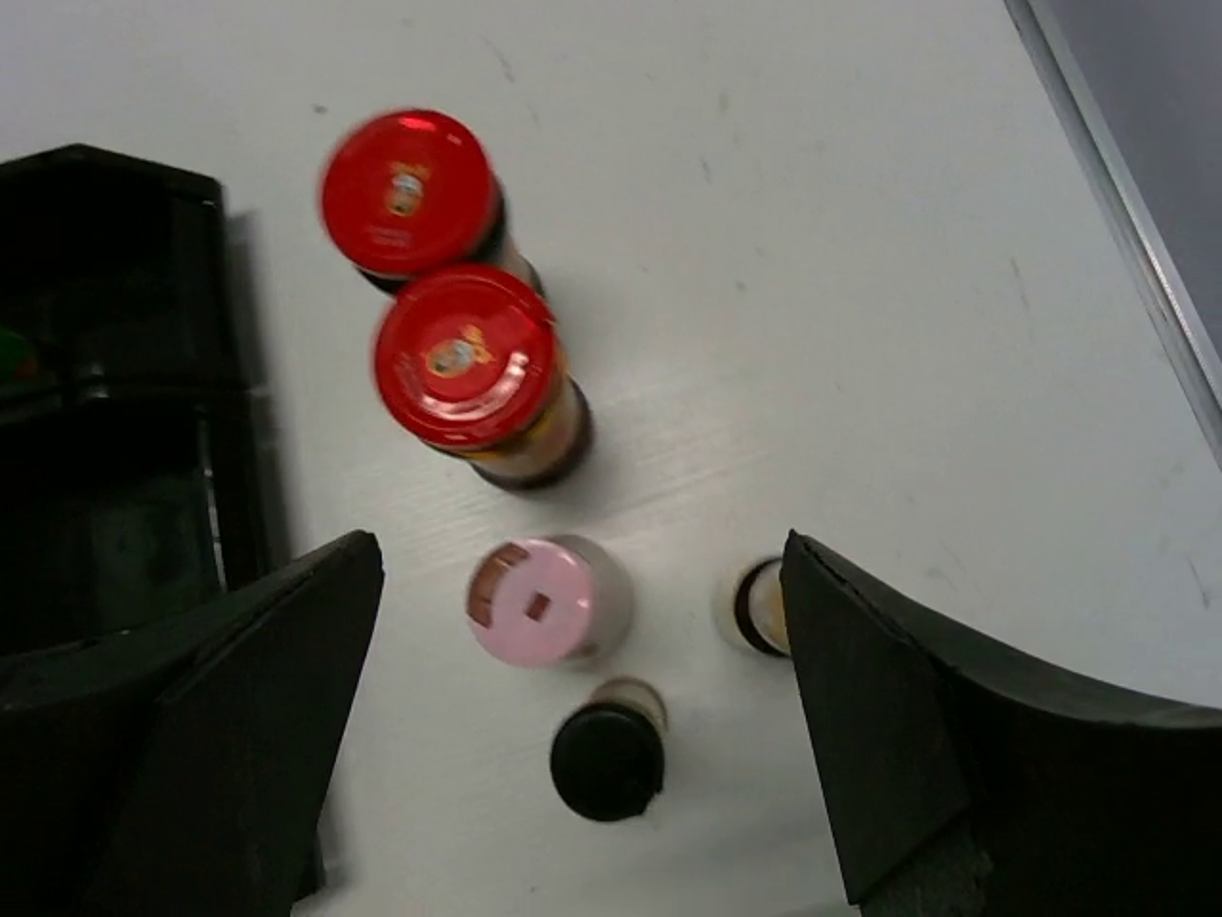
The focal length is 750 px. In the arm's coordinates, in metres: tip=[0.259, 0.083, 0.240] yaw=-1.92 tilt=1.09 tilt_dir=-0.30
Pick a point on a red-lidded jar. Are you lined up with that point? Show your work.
Red-lidded jar: pixel (468, 358)
Spot straight below the gripper: (648, 595)
Gap right in the image: about -0.053 m
Gap up in the image: about 0.074 m
Image right, in the arm's axes = (cos(yaw), sin(yaw)) = (cos(-1.92), sin(-1.92)) = (-0.342, -0.940)
Image up, in the arm's axes = (-sin(yaw), cos(yaw)) = (0.940, -0.342)
Move = gap right * image right + gap up * image up = -0.053 * (-0.342, -0.940) + 0.074 * (0.940, -0.342) = (0.088, 0.025) m
New position = tip + move = (0.259, 0.083) + (0.088, 0.025) = (0.347, 0.108) m
Length of the move = sqrt(0.088^2 + 0.025^2) = 0.091 m
Lined up (within 0.02 m)? 0.091 >= 0.02, so no
